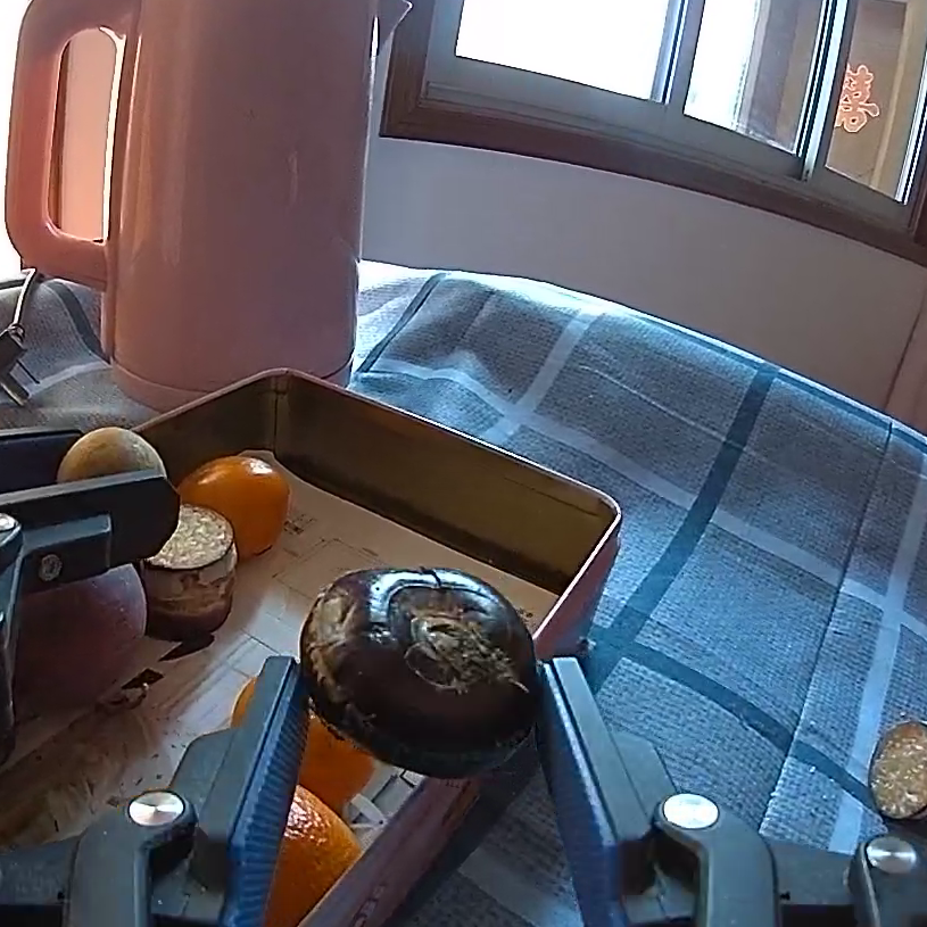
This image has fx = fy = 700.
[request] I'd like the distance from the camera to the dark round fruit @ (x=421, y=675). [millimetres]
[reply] 107 millimetres
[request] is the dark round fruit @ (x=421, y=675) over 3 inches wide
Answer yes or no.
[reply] No
